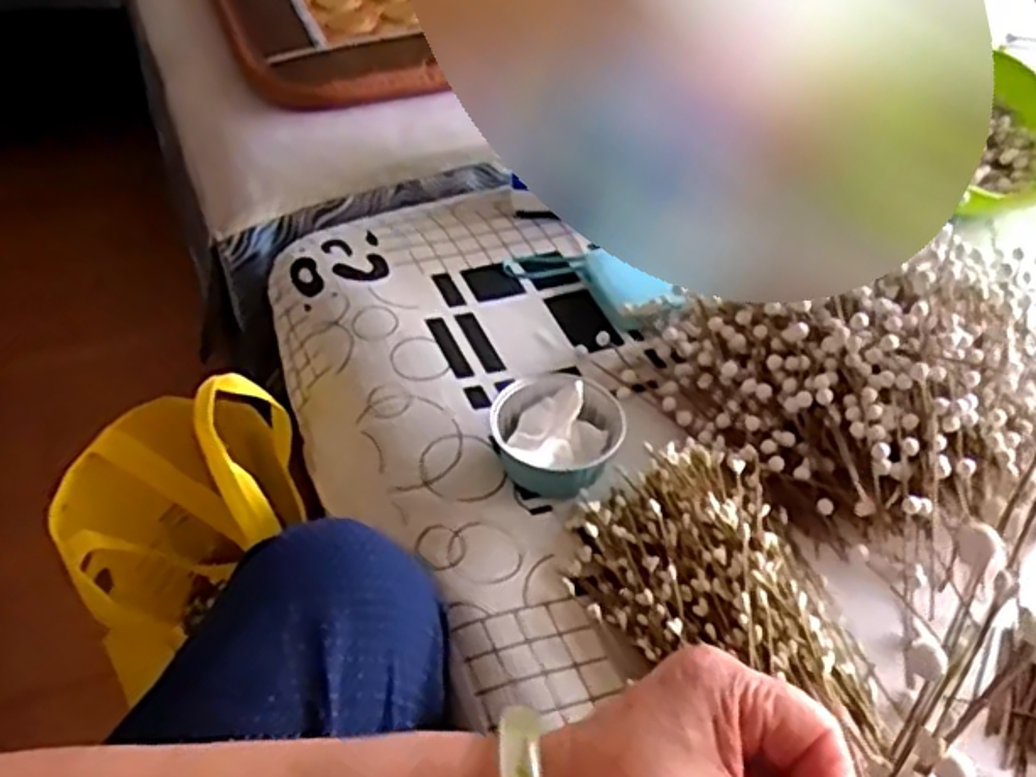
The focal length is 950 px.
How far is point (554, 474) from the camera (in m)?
0.59
